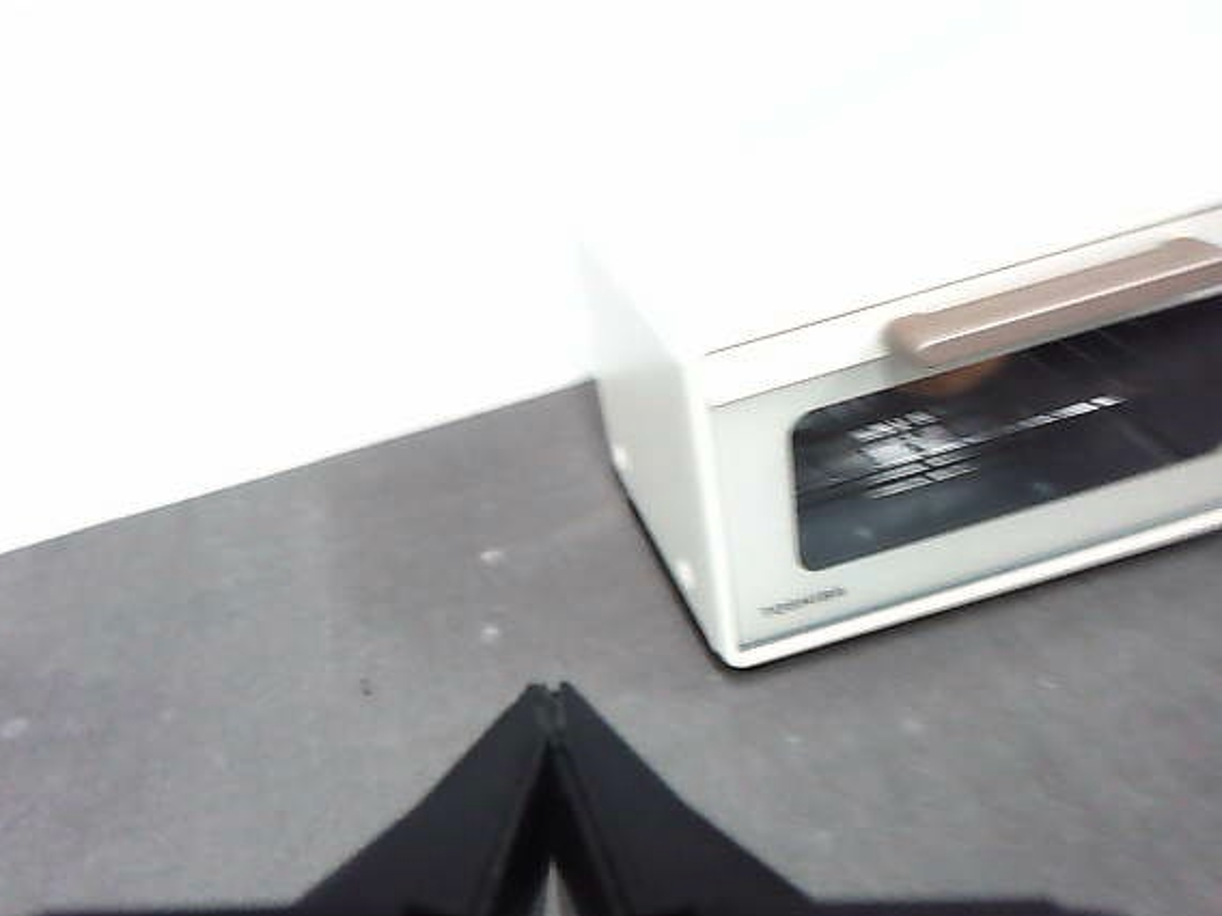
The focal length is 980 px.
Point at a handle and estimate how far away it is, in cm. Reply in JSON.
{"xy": [1072, 302], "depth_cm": 37.2}
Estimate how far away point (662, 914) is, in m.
0.067
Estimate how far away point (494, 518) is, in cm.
67.2
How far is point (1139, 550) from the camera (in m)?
0.522
